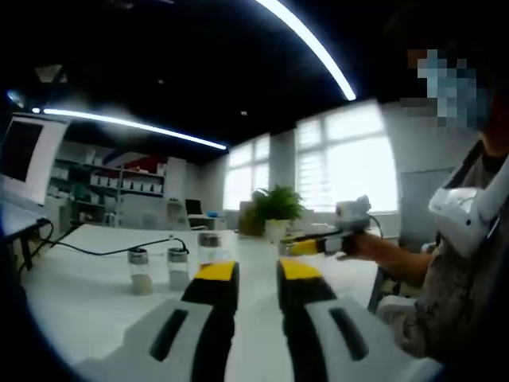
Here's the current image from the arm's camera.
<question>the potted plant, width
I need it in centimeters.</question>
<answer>33.0 centimeters.</answer>
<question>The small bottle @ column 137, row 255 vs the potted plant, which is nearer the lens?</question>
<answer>The small bottle.</answer>
